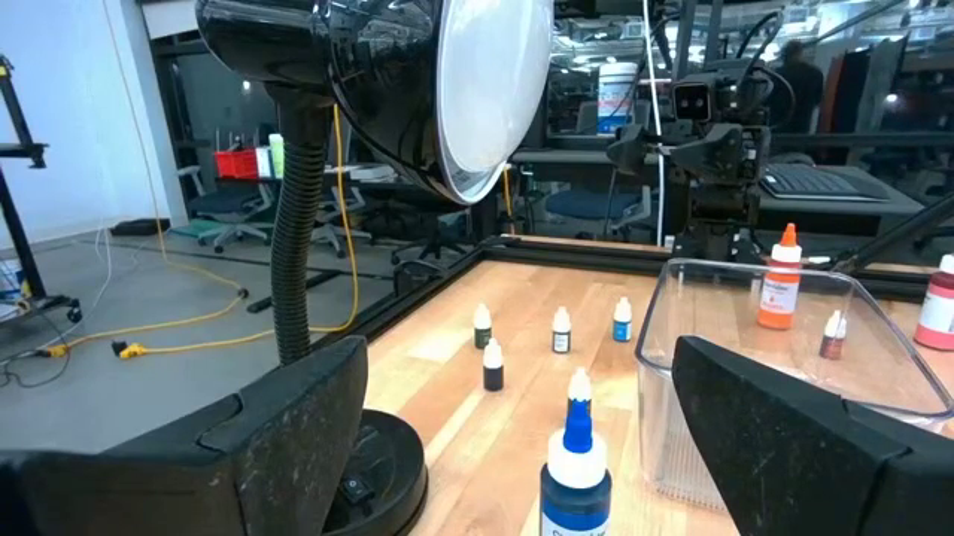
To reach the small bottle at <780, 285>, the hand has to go right.
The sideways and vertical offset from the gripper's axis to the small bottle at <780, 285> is 0.27 metres right and 0.11 metres down.
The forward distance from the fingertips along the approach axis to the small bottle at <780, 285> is 0.32 metres.
